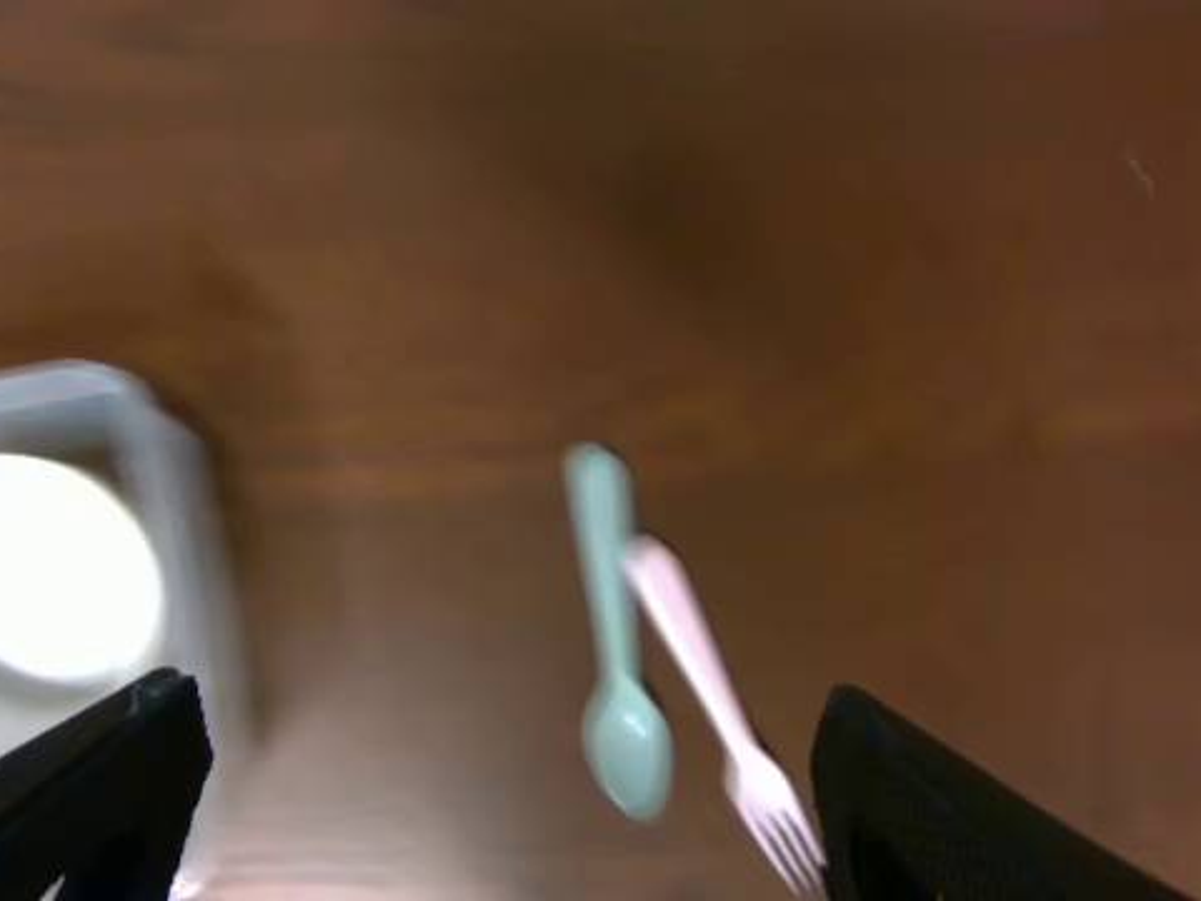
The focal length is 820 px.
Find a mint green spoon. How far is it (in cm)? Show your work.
Pixel: (624, 734)
Edges: (584, 444), (638, 818)
Apparent size = sqrt((638 - 584)^2 + (818 - 444)^2) = 378 px
True size: about 17.0 cm
Distance = focal length * true size / apparent size = 820 * 17.0 / 378 = 36.9 cm
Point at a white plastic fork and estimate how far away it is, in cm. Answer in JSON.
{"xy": [764, 797], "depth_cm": 36.5}
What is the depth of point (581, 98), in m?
0.40
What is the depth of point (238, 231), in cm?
38.9
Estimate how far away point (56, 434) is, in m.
0.32
